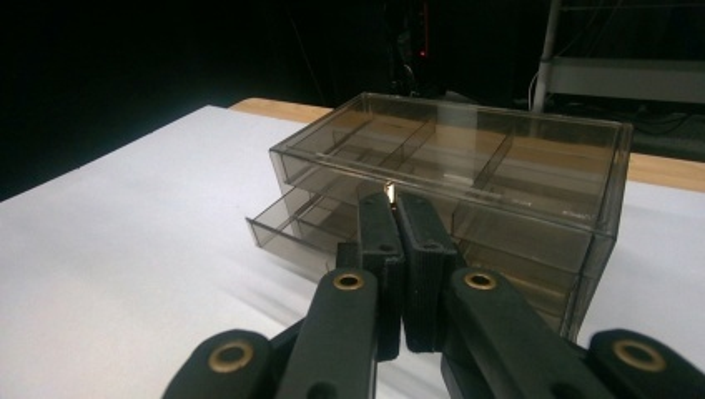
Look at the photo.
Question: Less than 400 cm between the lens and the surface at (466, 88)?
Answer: Yes

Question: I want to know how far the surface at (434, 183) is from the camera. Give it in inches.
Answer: Roughly 8.7 in

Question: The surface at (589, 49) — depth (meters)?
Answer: Roughly 1.690 m

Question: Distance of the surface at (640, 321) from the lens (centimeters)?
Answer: Roughly 24.2 cm

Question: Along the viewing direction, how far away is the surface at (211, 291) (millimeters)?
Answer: Roughly 309 mm

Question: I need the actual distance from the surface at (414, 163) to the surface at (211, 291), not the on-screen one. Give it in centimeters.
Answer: Roughly 20.5 cm

